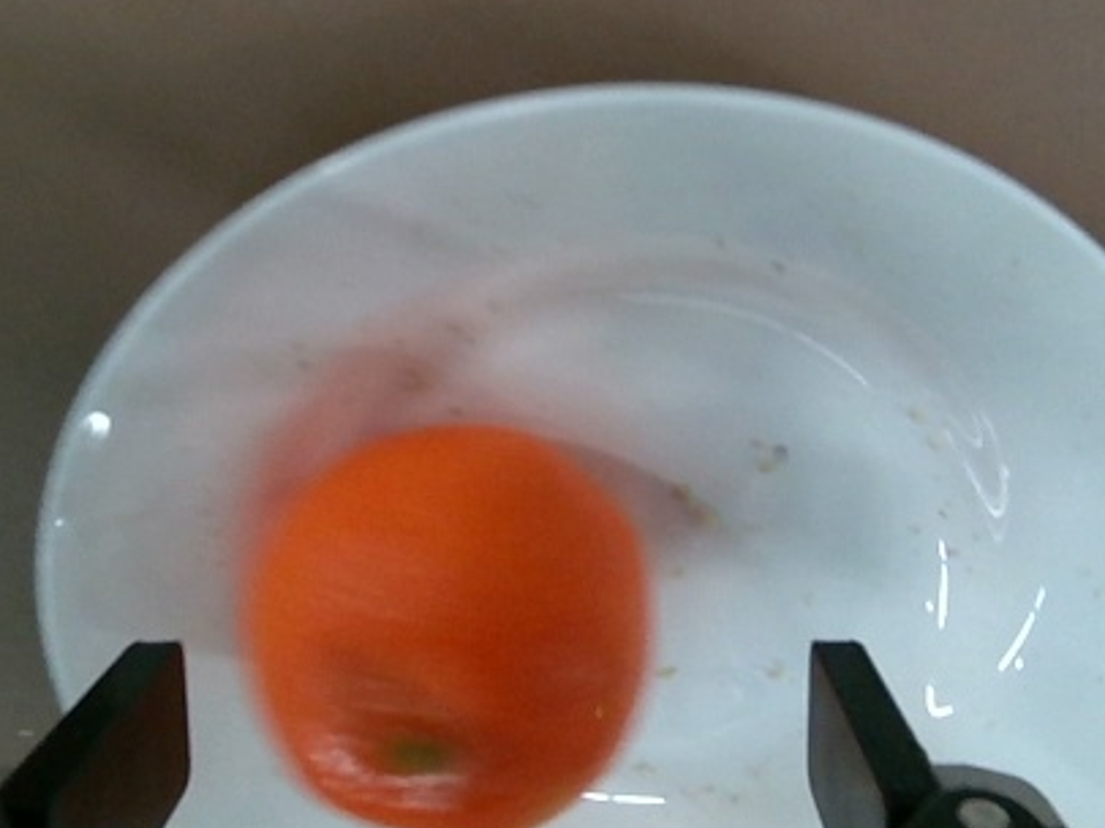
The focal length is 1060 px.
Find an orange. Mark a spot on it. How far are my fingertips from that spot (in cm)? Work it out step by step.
Where the fingertips would meet: pixel (500, 664), depth ≈ 16.4 cm
Orange: pixel (444, 595), depth ≈ 18.6 cm
Ahead = object depth - fingertip depth = 18.6 - 16.4 = 2.2 cm
Right of the fingertips ≈ -1.1 cm
Down from the fingertips ≈ -0.4 cm
Total distance = √(ahead² + right² + down²) = √(2.2² + (-1.1)² + (-0.4)²) = 2.5 cm
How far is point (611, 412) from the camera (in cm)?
21.1
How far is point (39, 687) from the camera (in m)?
0.251
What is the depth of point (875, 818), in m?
0.116
